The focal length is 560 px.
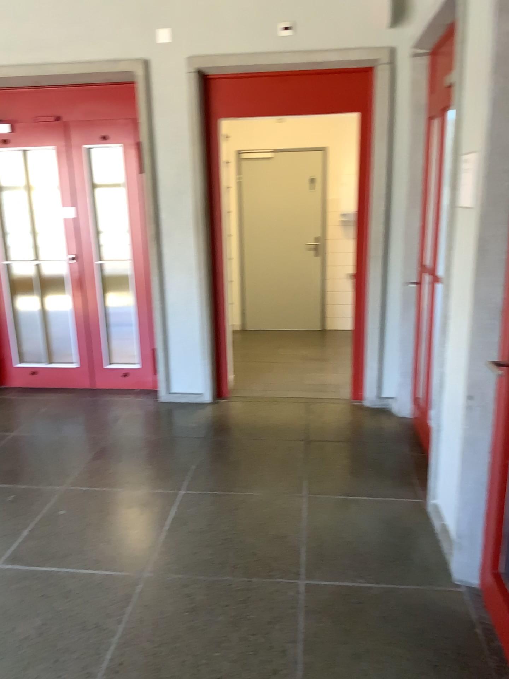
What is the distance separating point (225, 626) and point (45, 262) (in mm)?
3321

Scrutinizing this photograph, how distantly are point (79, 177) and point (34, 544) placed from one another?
2.78 meters

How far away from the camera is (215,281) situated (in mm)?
4215

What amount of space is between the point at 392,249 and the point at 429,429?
5.16ft

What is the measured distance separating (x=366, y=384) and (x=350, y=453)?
0.91 metres

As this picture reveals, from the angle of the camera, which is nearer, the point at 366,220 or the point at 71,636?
the point at 71,636

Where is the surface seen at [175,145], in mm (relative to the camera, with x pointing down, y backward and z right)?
(-1298, -3926, -547)

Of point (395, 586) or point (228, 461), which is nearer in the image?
point (395, 586)

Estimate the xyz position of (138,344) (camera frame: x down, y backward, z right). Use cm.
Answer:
(10, -457, -94)

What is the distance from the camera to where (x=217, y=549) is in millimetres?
2559

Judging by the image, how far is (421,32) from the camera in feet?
9.99

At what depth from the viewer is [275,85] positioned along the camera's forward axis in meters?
3.88

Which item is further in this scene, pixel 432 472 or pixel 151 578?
pixel 432 472

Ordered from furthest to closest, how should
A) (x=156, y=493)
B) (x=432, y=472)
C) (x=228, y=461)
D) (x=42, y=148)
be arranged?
(x=42, y=148) > (x=228, y=461) > (x=156, y=493) > (x=432, y=472)

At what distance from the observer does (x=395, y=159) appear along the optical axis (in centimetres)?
384

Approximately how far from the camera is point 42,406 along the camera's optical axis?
14.4 ft

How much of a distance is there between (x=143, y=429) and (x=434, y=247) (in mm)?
2233

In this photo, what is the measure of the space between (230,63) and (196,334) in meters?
1.90

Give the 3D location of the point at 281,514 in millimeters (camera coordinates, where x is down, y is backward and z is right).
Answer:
(916, -2824, 139)

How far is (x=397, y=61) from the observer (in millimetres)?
3646

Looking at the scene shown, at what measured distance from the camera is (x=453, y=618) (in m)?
2.11

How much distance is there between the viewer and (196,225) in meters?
4.06

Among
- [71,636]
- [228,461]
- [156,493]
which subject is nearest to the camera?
[71,636]
